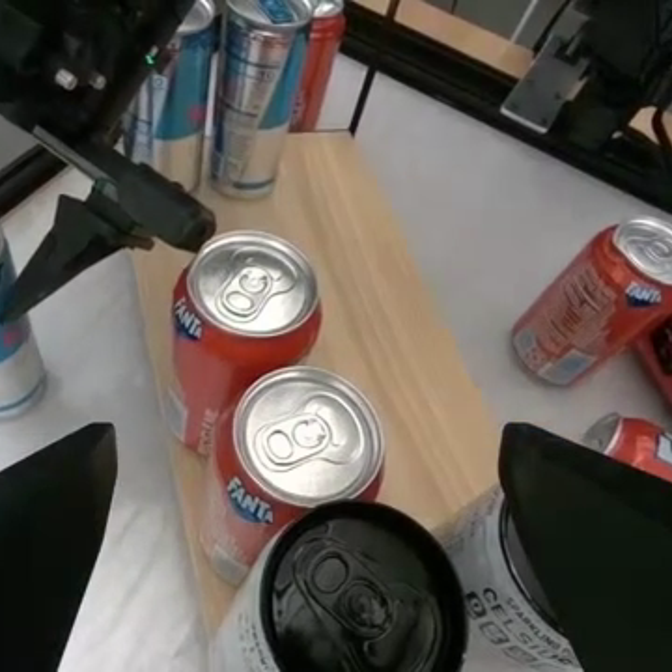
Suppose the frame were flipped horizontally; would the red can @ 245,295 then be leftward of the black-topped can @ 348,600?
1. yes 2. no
2
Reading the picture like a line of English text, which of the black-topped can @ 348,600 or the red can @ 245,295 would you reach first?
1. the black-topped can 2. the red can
2
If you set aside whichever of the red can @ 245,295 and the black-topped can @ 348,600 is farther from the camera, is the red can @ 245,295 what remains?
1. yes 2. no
2
